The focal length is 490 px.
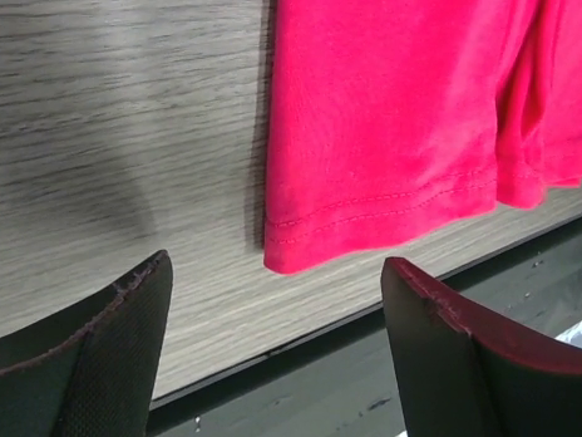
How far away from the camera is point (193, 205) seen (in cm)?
15.6

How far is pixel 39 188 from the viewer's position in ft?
0.42

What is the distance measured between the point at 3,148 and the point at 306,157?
0.09m

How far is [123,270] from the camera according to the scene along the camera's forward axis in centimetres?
15.4

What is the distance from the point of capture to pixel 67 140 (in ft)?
0.41

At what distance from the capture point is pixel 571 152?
248 millimetres

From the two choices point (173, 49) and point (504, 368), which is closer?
point (504, 368)

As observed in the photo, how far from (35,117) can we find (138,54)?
30 mm

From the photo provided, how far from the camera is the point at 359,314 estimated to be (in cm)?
23.9

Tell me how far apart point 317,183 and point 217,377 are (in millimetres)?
97

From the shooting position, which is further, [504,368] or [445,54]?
[445,54]

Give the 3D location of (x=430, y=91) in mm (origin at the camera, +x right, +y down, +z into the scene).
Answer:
(49, -45, 172)

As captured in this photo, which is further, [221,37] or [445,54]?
[445,54]

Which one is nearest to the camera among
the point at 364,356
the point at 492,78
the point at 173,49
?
the point at 173,49

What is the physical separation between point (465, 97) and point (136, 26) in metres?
0.12

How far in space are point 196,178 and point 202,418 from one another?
0.369ft

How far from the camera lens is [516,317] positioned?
0.33 meters

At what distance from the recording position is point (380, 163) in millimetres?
176

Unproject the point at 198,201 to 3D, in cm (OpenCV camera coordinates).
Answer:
(-2.9, -0.5, 15.7)

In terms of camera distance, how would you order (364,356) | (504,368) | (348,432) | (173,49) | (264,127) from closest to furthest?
(504,368) < (173,49) < (264,127) < (364,356) < (348,432)

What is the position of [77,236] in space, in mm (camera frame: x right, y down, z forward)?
(-61, 5, 140)

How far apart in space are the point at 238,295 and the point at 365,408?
5.40 inches

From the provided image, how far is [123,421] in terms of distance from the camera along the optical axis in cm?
10.2
